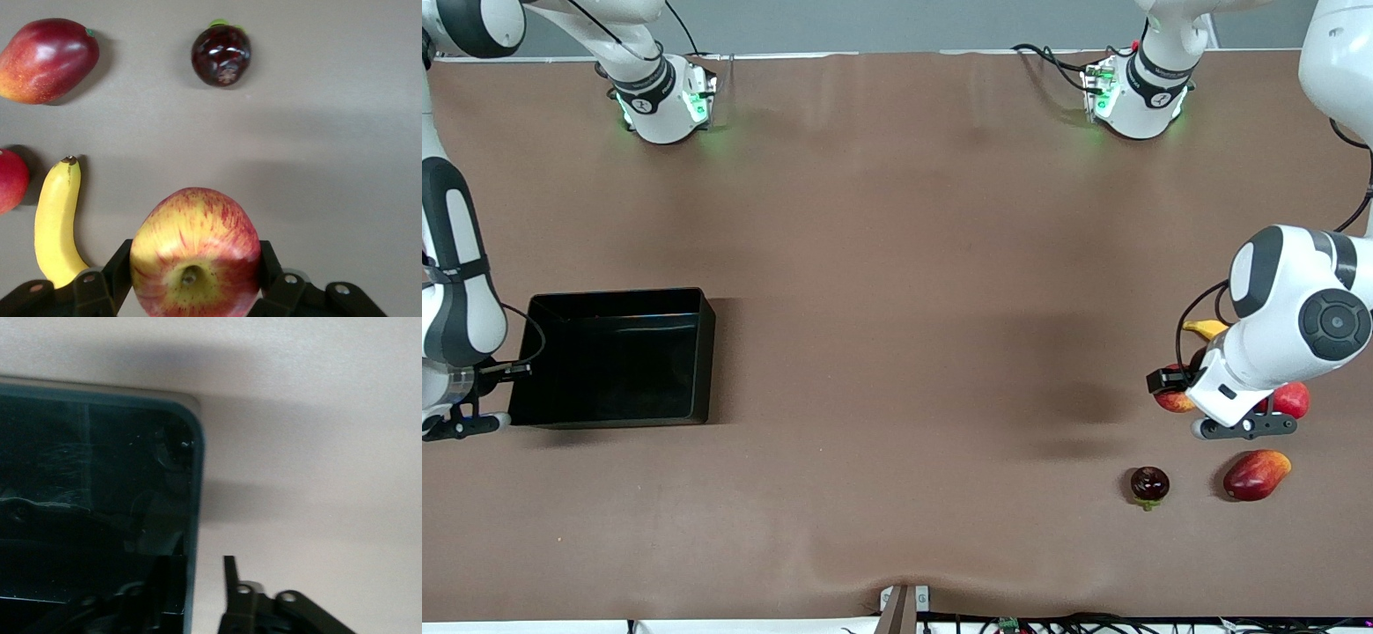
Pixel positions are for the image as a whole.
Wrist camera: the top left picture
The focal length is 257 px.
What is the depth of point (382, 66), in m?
0.285
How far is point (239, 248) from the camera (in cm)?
12.2
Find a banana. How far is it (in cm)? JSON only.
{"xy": [56, 224], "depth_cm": 29.9}
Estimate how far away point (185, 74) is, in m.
0.294
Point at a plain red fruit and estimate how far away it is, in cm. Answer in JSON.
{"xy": [12, 179], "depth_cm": 27.8}
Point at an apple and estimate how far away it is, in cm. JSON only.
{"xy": [195, 252], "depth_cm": 11.7}
